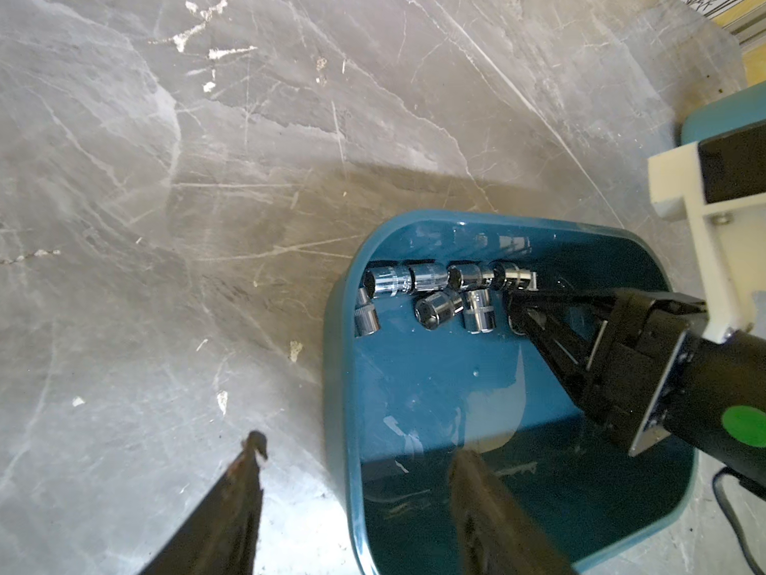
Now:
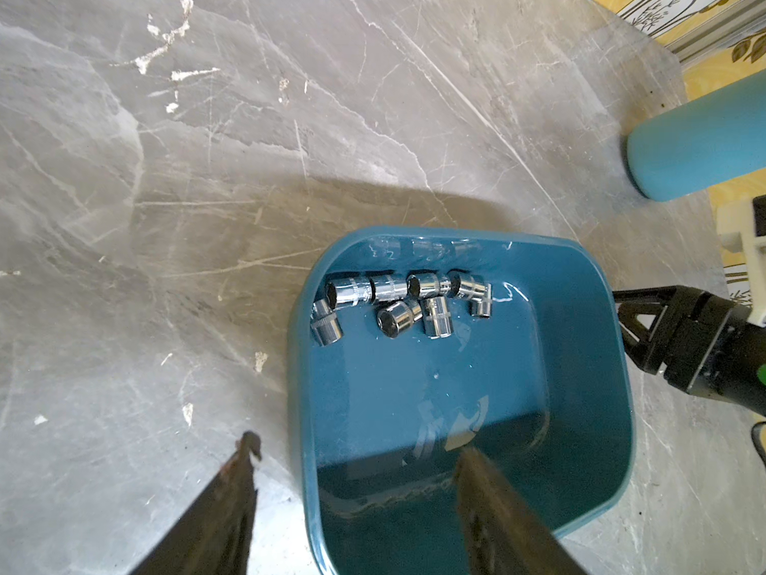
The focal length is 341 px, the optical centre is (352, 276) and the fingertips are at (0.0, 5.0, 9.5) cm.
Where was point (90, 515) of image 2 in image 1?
[125, 501]
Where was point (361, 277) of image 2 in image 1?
[400, 266]
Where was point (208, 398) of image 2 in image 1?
[242, 386]
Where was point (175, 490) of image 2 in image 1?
[209, 480]
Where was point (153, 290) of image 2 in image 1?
[189, 274]
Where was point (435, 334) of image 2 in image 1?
[476, 329]
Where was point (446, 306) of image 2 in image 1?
[489, 299]
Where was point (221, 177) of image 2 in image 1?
[258, 159]
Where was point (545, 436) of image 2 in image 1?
[587, 443]
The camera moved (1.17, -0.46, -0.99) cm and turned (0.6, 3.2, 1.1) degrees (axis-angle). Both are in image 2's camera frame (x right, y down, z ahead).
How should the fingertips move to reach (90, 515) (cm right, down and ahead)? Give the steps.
In image 1: (125, 501)
Lens distortion: small
Corrected for the turn = (125, 501) rotated by (-0.6, -3.2, -1.1) degrees = (99, 520)
Disparity in x = 99 - 90 = 9 px, too small to triangulate
Estimated depth ≈ 15.5 cm
Right of the camera ≈ -11.9 cm
Down from the camera ≈ 10.2 cm
From the fingertips = (right, down, depth) - fingertips = (-11.9, 10.2, 15.5) - (0.0, 5.0, 9.5) = (-11.9, 5.2, 6.0) cm
Is that point where the fingertips would close? no
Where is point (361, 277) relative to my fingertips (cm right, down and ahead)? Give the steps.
In image 1: (400, 266)
Lens distortion: small
Corrected for the turn = (400, 266) rotated by (-0.6, -3.2, -1.1) degrees = (381, 269)
Disparity in x = 381 - 361 = 20 px
Pixels from centre = 381 - 352 = 29 px
Depth = (focal length · move right - pixels from centre · move ahead) / disparity = (341 · 1.17 - 29 · (-0.99)) / 20 = (398.97 - (-28.71)) / 20 = 427.68 / 20 = 21.4 cm
Right of the camera = (x - centre x) · depth / focal length = (361 - 352) · 21.4 / 341 = 0.6 cm
Down from the camera = (y - centre y) · depth / focal length = (277 - 276) · 21.4 / 341 = 0.1 cm
From the fingertips = (right, down, depth) - fingertips = (0.6, 0.1, 21.4) - (0.0, 5.0, 9.5) = (0.6, -4.9, 11.9) cm
Is that point where the fingertips would close? no
